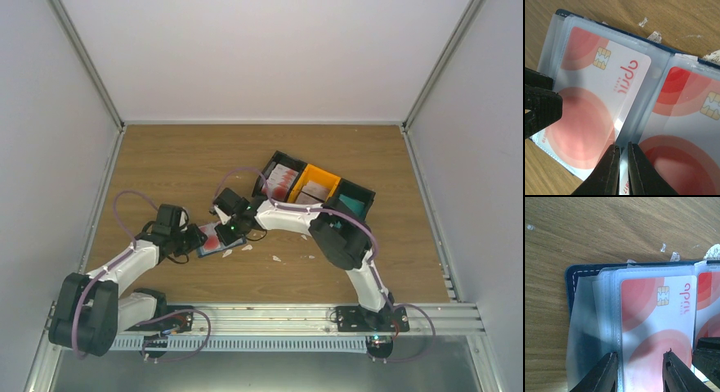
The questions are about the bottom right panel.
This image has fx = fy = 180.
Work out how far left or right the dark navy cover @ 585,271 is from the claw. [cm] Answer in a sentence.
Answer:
The left/right gap between the gripper fingers and the dark navy cover @ 585,271 measures 2.7 centimetres left.
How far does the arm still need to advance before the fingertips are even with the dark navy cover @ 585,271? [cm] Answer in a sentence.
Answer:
The approach-axis offset between the TCP and the dark navy cover @ 585,271 is 1.4 centimetres.
